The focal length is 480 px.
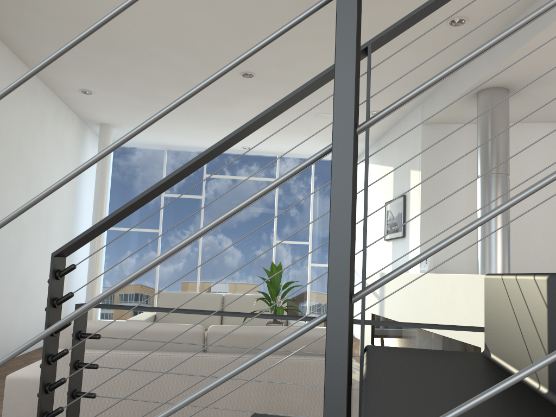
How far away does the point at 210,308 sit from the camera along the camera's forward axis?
469cm

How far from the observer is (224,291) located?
6.50 m

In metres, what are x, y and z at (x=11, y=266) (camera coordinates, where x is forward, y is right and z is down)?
(3.87, -2.15, 0.37)

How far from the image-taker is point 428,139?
4363 mm

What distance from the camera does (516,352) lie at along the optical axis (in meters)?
0.79

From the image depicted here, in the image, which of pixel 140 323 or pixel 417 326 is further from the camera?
pixel 140 323

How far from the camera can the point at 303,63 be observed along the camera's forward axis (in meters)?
3.69

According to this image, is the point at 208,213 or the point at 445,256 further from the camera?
the point at 208,213

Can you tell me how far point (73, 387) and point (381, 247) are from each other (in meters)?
4.46

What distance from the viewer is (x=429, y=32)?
10.3 feet

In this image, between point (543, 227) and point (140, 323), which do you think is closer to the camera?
point (140, 323)

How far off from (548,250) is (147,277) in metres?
4.69

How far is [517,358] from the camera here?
0.78 metres

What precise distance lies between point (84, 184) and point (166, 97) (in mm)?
1775

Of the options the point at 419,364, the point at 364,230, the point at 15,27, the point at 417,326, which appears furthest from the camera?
the point at 15,27

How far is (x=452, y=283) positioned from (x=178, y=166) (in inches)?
179

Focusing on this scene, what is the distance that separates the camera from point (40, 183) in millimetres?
4377

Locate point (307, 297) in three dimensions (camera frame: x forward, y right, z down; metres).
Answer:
(6.60, 0.40, 1.04)

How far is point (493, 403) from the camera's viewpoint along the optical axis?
596mm

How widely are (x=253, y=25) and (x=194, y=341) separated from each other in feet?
6.87

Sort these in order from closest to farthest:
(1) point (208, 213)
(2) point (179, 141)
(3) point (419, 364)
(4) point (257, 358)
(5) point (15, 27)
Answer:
(4) point (257, 358) → (3) point (419, 364) → (5) point (15, 27) → (2) point (179, 141) → (1) point (208, 213)

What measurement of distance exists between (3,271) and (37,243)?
0.65 m

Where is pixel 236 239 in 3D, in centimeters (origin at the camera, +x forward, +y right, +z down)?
(658, -57, 25)
